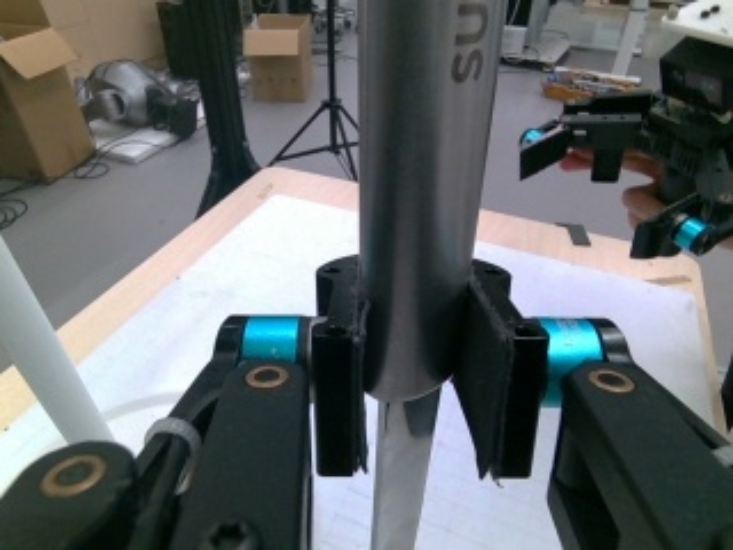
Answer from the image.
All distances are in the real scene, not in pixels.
Question: dist the point at (454, 280) to the point at (131, 90)? Reply in plain English.
Answer: The real-world distance between the point at (454, 280) and the point at (131, 90) is approximately 99.7 in.

Question: In three-dimensional space, how far apart are the point at (276, 88) and the point at (154, 85)? Reply in plain English.
Answer: The direct distance between the point at (276, 88) and the point at (154, 85) works out to 25.4 in.

Question: How far does the point at (532, 354) sit from the point at (333, 244)? Reply in plain English.
Answer: Measured in 3D, the distance from the point at (333, 244) to the point at (532, 354) is 20.0 in.

Question: What's the z-distance of the point at (333, 244) from the camera? Reply in plain English.
Answer: The camera's distance to the point at (333, 244) comes out to 22.7 in.

Question: Is the point at (454, 280) more remote from the camera than the point at (154, 85)?
Answer: no

Question: Camera-wise, the point at (532, 354) or the point at (276, 88), which is closer? Reply in plain English.
Answer: Comparing the point at (532, 354) with the point at (276, 88), the nearer to the camera is the point at (532, 354).

Question: Need the farther of the point at (463, 489) and the point at (131, 90) from the camera. Reply in plain English.
Answer: Between the point at (463, 489) and the point at (131, 90), the greater distance from the camera belongs to the point at (131, 90).

